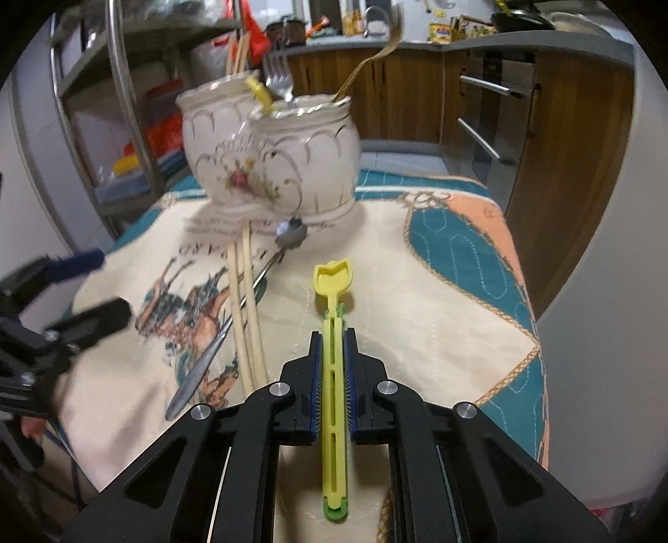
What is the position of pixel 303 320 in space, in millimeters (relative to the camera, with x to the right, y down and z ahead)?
(-19, 26, 149)

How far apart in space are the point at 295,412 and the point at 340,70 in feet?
5.582

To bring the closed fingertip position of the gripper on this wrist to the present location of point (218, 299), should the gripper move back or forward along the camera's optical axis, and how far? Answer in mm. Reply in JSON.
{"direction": "forward", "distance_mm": 35}

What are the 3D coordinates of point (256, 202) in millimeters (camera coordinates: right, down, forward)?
(-76, -71, 232)

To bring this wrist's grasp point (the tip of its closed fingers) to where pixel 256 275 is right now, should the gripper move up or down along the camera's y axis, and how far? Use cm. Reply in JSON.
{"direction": "up", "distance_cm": 3.7}

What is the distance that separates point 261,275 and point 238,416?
12.3 centimetres

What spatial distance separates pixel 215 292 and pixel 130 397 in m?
0.099

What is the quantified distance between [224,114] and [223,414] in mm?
209

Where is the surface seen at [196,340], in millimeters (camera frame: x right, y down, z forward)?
(-88, 40, 142)

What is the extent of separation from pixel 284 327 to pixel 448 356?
3.69 inches

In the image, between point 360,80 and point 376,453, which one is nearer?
point 376,453

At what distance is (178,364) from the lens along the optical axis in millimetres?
130

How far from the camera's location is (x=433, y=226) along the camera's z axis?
0.199 meters

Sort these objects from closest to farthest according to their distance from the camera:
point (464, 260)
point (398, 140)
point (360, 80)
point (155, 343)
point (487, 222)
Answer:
point (155, 343)
point (464, 260)
point (487, 222)
point (360, 80)
point (398, 140)

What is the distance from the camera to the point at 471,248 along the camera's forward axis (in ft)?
0.579

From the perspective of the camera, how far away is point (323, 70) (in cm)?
119.4

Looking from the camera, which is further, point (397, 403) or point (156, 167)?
point (156, 167)

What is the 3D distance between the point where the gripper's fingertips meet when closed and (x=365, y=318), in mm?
26

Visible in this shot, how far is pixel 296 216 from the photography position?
0.680ft

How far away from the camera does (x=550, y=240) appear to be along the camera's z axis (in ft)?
1.316

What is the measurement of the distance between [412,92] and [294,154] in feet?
5.108

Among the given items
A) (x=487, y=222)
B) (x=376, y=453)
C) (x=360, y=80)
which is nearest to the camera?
(x=376, y=453)

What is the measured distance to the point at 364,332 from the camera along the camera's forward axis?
13.9 centimetres

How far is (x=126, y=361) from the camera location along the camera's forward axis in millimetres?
130

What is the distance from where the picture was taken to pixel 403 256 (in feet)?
0.584

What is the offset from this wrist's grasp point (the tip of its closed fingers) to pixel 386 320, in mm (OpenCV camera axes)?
(28, -11, 14)

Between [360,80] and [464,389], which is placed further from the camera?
[360,80]
